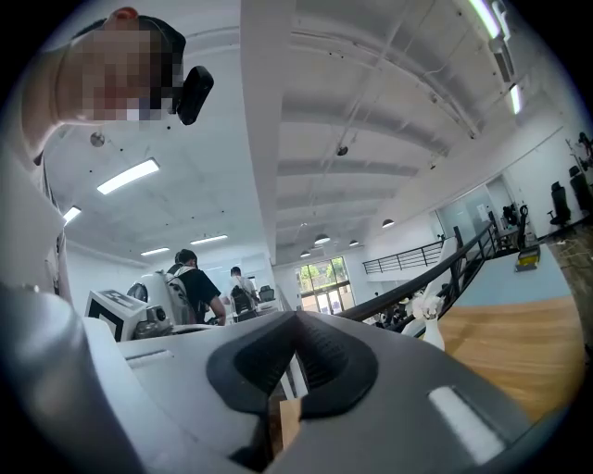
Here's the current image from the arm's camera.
How much distance separates the camera from the point at 412,263? Tell me briefly. -> 4.95 meters or so.
What is the direct line distance between the point at 318,273 and the point at 309,300? Tell me briefly. -> That's roughly 1.59 meters.
What's the as-the-crow-flies distance from the point at 299,279 to the point at 372,143? Tell me briefly. -> Around 6.82 meters.
If I'm looking through this camera, how far away is the point at 309,300? Tell me briefly. -> Approximately 7.51 meters.
I need to know: is the point at 318,273 nearer the camera than the point at 254,243 is? -> No
Tell me the distance from the viewpoint to the point at 372,143. Tell me briefly. -> Roughly 2.68 meters from the viewpoint.
Please compute the straight-line distance between the point at 412,263 and the point at 254,243. Tell me briefly. -> About 6.70 meters.
What depth would a depth sensor at the camera report for the point at 211,165? Tell me briefly. -> Estimated at 2.43 meters.
